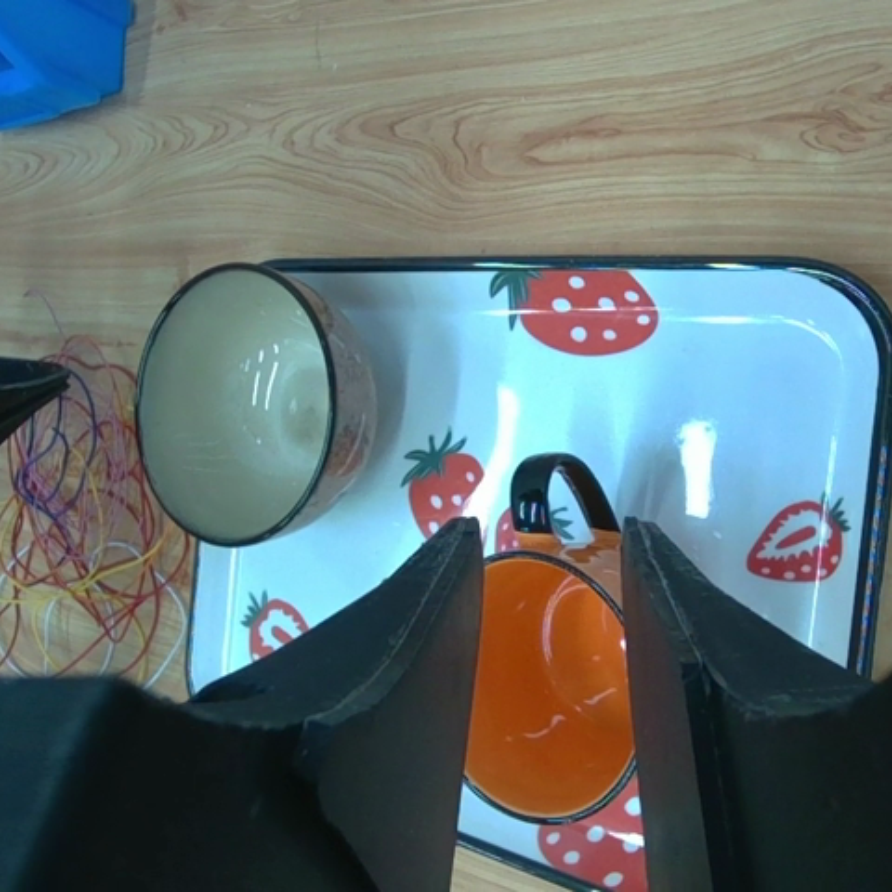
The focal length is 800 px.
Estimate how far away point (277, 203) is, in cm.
44.9
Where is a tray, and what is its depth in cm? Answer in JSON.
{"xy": [723, 407], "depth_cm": 32.4}
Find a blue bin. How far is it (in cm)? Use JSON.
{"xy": [25, 54], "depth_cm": 45.3}
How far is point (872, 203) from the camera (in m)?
0.304
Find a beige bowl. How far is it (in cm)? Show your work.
Pixel: (255, 380)
Opposite edges: (208, 271), (294, 529)
Apparent size = √((294 − 208)² + (529 − 271)²) = 272 px
Actual size ≈ 12.9 cm
Depth = focal length × actual size / apparent size = 800 × 12.9 / 272 = 37.9 cm
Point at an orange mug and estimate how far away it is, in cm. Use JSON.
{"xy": [552, 716], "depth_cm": 32.5}
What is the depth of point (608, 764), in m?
0.271
